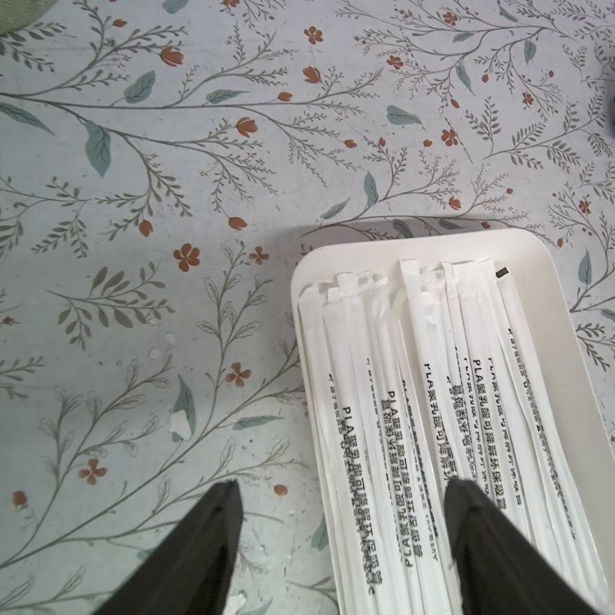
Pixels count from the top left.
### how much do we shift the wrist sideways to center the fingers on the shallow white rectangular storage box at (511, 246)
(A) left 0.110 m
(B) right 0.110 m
(B)

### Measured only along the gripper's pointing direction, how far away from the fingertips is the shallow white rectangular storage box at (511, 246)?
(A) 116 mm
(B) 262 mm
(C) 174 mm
(C)

